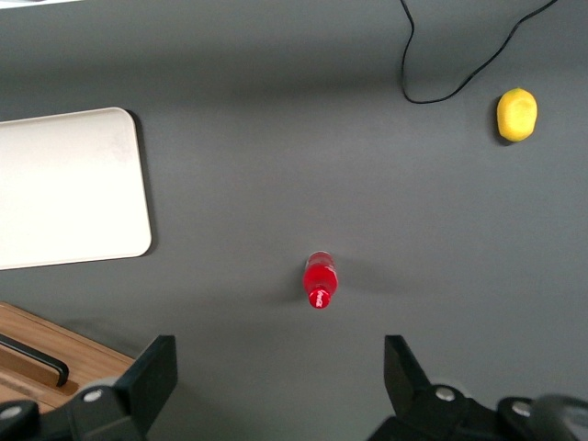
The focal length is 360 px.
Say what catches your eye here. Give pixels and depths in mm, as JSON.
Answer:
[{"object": "red bottle", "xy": [320, 281], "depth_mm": 482}]

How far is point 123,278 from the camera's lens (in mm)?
658

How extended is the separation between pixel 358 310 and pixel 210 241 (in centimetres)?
29.5

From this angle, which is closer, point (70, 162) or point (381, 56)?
point (381, 56)

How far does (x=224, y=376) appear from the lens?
26.26 inches

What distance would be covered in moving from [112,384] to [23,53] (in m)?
0.76

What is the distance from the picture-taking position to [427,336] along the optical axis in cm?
63.6

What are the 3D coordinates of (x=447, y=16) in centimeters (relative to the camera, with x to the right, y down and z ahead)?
(24.5, -33.5, 57.6)

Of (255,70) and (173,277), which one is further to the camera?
(173,277)

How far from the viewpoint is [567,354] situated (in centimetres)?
62.5

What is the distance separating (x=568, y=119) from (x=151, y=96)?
2.329ft

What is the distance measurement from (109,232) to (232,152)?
275 mm

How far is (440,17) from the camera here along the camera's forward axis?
0.58m

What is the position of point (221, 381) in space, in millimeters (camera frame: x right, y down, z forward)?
(-146, 306, 669)

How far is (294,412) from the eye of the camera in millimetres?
667

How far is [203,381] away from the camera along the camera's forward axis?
0.67 m

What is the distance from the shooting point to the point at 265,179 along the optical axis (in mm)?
623
